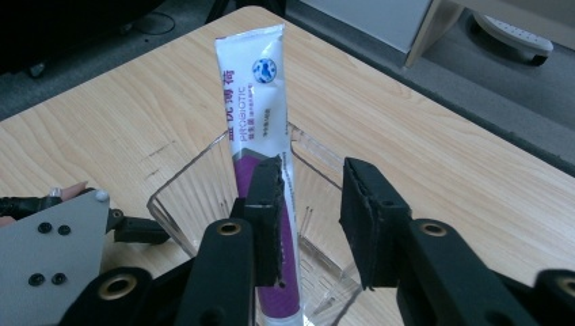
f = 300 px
1. From the camera's point of view, is the spot at pixel x=498, y=48 more than 200 cm away? Answer yes or no.
No
2. Is the separation between the spot at pixel x=38, y=137 and the camera under 50 cm? Answer yes or no.
Yes
3. Tell me the distance between the camera and the spot at pixel x=213, y=117.
Around 33.1 cm
4. What is the distance between the camera and the spot at pixel x=383, y=223?
Around 7.4 cm
5. Depth comparison between the spot at pixel x=170, y=277 and the spot at pixel x=303, y=144: which is farther?
The spot at pixel x=303, y=144
